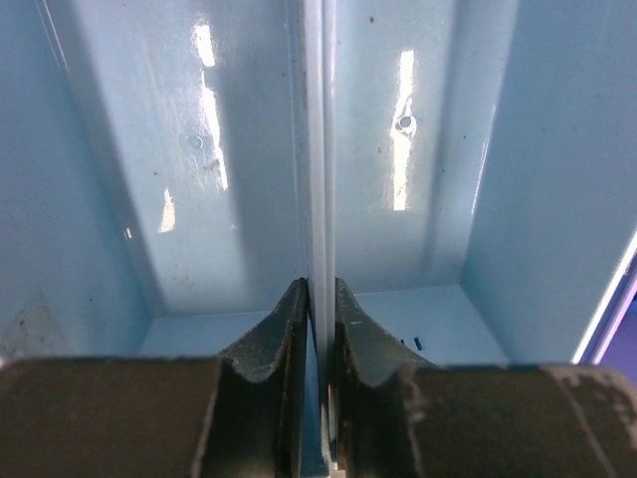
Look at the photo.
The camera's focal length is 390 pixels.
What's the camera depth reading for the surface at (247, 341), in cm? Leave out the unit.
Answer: 8.9
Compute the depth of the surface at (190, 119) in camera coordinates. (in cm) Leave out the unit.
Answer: 18.4
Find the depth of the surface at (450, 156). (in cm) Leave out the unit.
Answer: 20.7
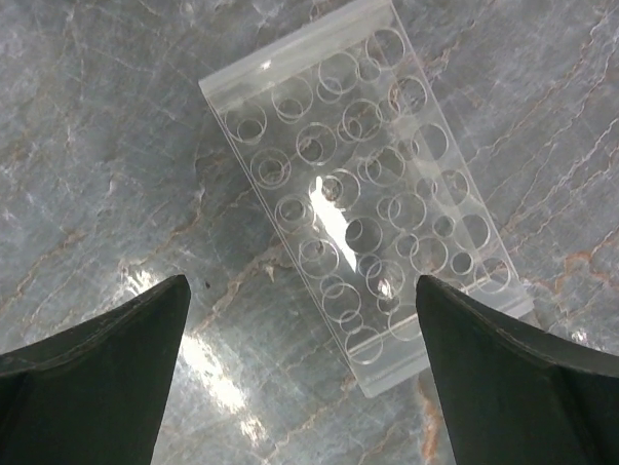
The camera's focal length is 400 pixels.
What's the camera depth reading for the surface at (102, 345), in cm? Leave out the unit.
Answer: 8.7
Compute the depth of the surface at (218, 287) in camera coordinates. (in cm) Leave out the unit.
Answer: 18.0
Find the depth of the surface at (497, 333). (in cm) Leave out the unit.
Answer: 9.1
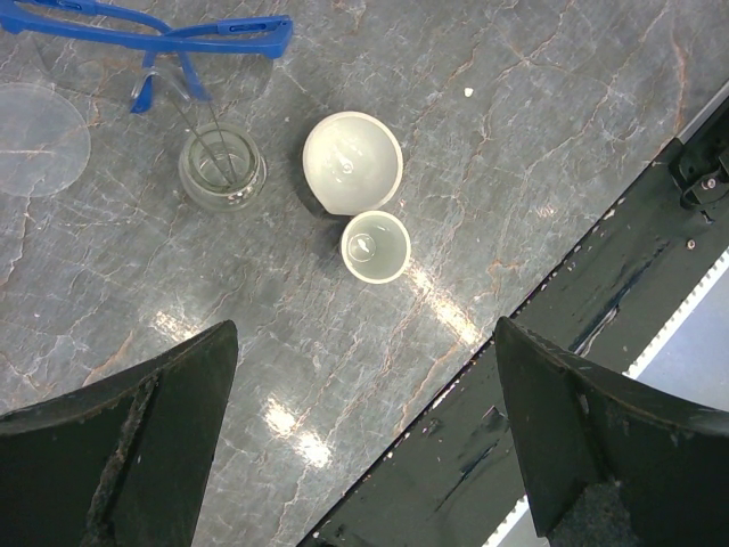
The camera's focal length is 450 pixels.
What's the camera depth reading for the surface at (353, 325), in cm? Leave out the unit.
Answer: 31.5
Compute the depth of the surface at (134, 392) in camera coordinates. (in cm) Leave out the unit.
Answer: 8.8
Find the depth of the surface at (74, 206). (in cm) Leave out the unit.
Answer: 26.3
